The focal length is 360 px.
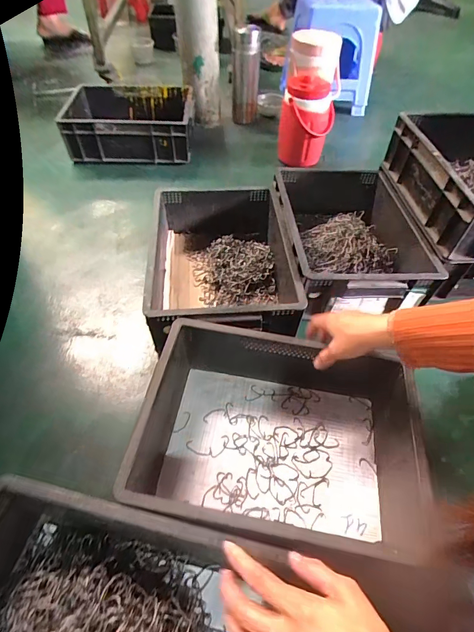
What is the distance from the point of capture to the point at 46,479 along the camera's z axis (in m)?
0.511

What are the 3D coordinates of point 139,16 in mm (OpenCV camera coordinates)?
(-494, -1513, 1814)

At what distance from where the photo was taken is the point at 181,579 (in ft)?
1.344

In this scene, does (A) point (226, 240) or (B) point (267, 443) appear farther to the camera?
(A) point (226, 240)

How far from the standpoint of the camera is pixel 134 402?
0.575 m

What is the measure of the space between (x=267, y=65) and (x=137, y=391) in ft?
4.986

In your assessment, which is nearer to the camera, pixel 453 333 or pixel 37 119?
pixel 453 333

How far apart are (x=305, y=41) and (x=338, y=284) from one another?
79.5 cm

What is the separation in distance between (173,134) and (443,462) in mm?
932

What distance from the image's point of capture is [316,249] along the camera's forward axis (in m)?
0.750

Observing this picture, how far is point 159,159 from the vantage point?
1001 millimetres

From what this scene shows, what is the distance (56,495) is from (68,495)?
0.013 meters

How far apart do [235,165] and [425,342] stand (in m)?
0.847

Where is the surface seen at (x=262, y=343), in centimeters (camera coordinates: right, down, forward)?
(3.6, 3.9, 51.7)

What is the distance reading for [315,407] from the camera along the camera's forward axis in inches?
22.24

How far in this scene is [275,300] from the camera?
0.698 m

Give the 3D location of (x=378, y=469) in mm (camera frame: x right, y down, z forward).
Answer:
(199, 216, 507)

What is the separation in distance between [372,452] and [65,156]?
1.040 m

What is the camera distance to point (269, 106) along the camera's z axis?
1.208m

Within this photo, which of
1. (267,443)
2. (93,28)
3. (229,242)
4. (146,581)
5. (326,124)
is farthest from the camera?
(93,28)

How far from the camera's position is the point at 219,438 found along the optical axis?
0.526 metres

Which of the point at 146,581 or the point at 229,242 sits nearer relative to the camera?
the point at 146,581

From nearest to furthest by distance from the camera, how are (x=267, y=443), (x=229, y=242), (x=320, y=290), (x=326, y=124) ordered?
(x=267, y=443) < (x=320, y=290) < (x=229, y=242) < (x=326, y=124)
